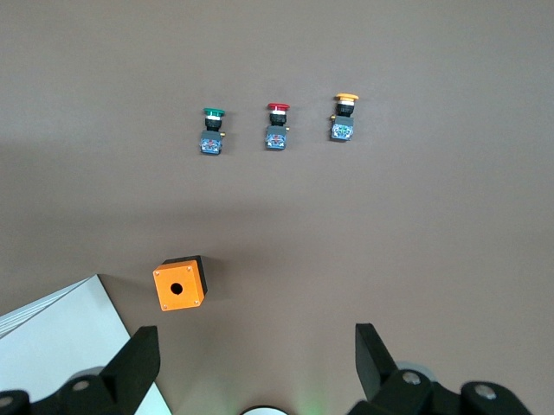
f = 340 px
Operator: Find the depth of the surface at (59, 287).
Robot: about 67.0 cm
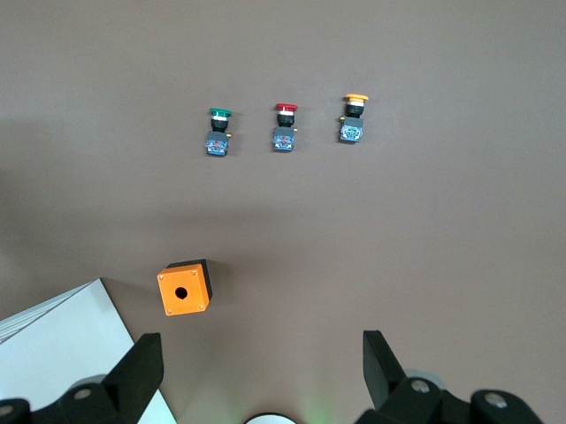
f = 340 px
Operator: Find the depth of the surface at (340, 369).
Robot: about 68.9 cm
